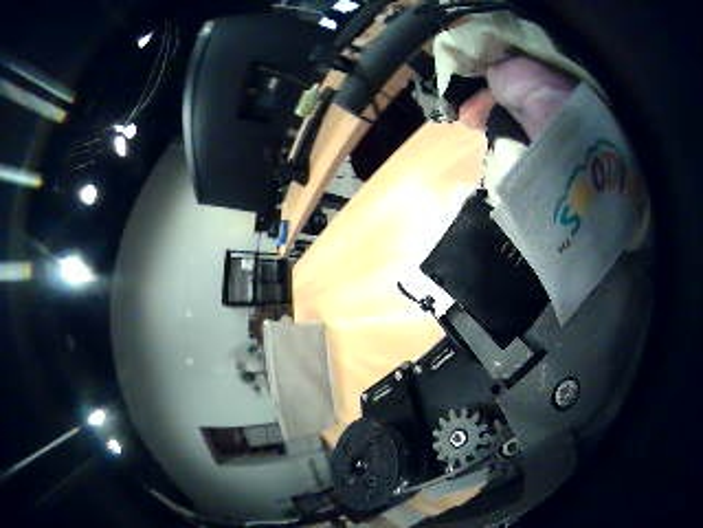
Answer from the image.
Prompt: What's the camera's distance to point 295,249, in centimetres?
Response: 277.6 cm, roughly.

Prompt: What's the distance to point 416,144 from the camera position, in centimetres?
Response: Approximately 22.1 cm.

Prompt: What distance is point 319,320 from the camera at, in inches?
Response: Close to 19.5 in.

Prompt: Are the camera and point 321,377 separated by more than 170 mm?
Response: Yes.

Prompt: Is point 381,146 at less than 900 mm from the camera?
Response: Yes.

